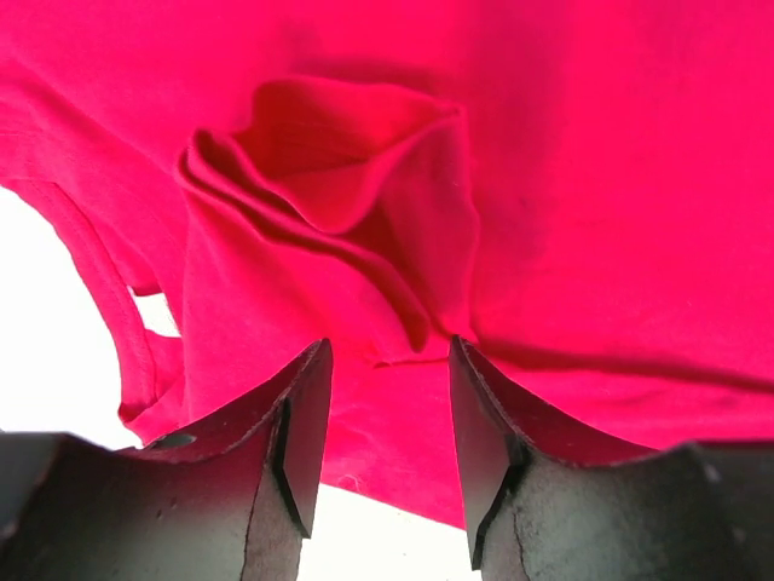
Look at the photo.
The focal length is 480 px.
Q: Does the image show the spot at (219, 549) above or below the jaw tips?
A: The spot at (219, 549) appears below the jaw tips in the image.
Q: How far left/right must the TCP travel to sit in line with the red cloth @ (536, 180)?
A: Around 4.3cm to the right.
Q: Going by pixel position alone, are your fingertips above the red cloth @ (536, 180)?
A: No.
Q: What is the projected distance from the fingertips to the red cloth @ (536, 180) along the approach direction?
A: About 3.0cm, forward only.
